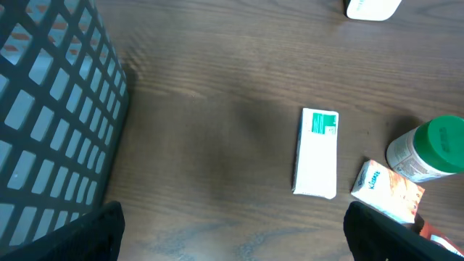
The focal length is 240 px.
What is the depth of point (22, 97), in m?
0.158
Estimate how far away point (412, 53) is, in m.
0.418
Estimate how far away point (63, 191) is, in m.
0.215
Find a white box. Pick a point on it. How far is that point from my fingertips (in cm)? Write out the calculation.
Where the fingertips would meet: at (231, 214), depth ~ 9.5 cm
White box: at (315, 180), depth ~ 30.3 cm
Forward = object depth - fingertip depth = 30.3 - 9.5 = 20.8 cm
Right of the fingertips ~ 10.6 cm
Down from the fingertips ~ 3.0 cm
Distance = sqrt(forward**2 + right**2 + down**2) = sqrt(20.8**2 + 10.6**2 + 3.0**2) = 23.5 cm
